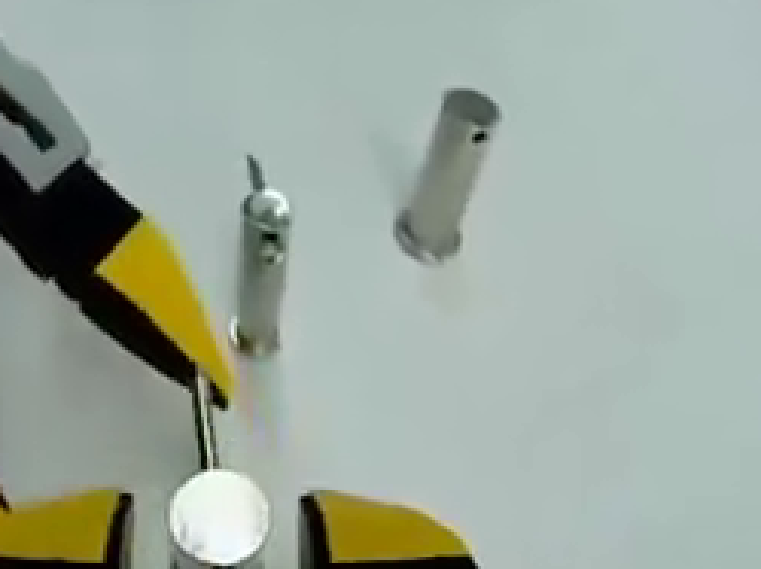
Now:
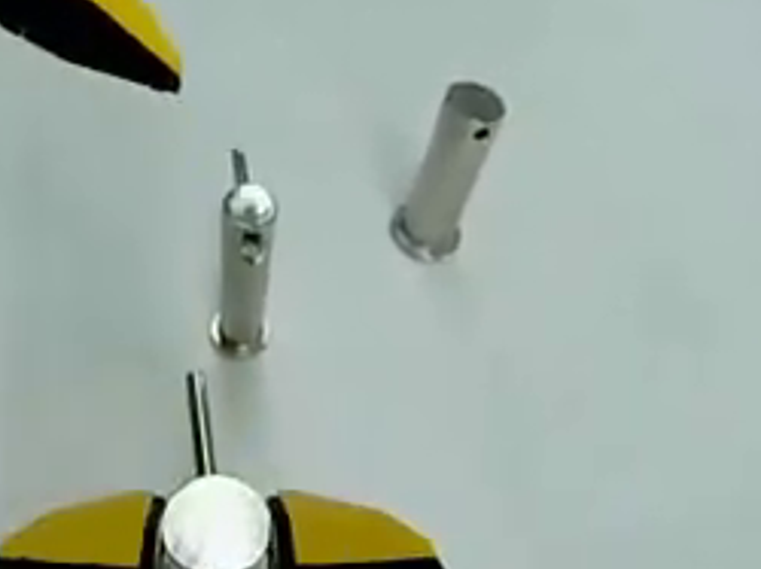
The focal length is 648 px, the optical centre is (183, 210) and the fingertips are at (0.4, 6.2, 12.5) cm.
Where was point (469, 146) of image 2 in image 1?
[468, 150]
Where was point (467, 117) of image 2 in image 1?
[465, 122]
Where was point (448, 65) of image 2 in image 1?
[441, 73]
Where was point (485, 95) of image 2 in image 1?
[481, 102]
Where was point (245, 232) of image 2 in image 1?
[264, 233]
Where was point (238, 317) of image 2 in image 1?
[256, 318]
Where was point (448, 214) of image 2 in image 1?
[449, 217]
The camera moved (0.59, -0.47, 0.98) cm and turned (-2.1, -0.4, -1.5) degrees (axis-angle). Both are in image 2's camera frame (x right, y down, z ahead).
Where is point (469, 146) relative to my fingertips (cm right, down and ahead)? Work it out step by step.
Same point in image 1: (468, 150)
Lens distortion: too large to triangulate
Estimated depth ≈ 18.1 cm
Right of the camera ≈ 8.6 cm
Down from the camera ≈ -1.9 cm
From the fingertips = (right, down, depth) - fingertips = (8.6, -1.9, 18.1) - (0.4, 6.2, 12.5) = (8.2, -8.1, 5.6) cm
Between the fingers? no
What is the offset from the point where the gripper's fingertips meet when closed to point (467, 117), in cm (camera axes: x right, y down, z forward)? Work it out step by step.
Same point in image 1: (465, 122)
Lens distortion: too large to triangulate
Estimated depth ≈ 17.6 cm
Right of the camera ≈ 8.3 cm
Down from the camera ≈ -2.8 cm
From the fingertips = (right, down, depth) - fingertips = (8.3, -2.8, 17.6) - (0.4, 6.2, 12.5) = (7.9, -9.0, 5.1) cm
Between the fingers? no
